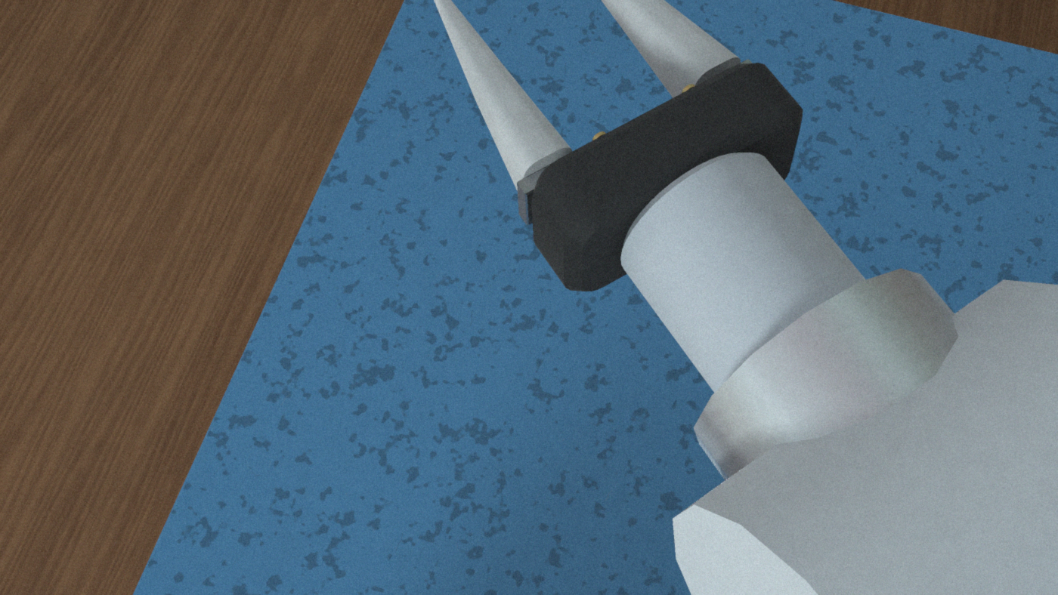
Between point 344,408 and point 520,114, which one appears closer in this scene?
point 520,114

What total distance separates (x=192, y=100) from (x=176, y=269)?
23.9 centimetres

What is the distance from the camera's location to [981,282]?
806 millimetres

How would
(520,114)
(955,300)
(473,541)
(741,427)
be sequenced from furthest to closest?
1. (955,300)
2. (473,541)
3. (520,114)
4. (741,427)

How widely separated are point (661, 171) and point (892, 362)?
9.4cm

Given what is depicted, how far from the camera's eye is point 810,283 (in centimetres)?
41.4

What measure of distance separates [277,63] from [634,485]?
3.782 ft

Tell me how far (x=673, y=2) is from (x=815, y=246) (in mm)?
508

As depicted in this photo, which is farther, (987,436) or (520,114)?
(520,114)

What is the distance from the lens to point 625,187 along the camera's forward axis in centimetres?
43.5

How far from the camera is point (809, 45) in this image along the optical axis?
886 millimetres

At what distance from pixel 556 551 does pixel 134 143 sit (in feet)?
3.737

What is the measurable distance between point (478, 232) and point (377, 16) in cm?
104.8

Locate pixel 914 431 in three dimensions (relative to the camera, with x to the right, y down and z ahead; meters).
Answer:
(0.101, 0.035, 0.372)

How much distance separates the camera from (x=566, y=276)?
0.458 meters

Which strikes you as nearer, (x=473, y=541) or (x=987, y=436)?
(x=987, y=436)

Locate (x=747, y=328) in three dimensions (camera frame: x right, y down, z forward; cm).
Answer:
(6.3, 0.9, 41.5)

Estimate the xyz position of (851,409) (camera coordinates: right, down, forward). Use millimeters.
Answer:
(87, 30, 385)

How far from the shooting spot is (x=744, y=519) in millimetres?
366

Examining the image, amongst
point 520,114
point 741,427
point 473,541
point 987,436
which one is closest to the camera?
point 987,436

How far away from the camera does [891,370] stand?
1.270 feet

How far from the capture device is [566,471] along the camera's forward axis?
29.51 inches

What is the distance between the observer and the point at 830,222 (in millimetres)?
824
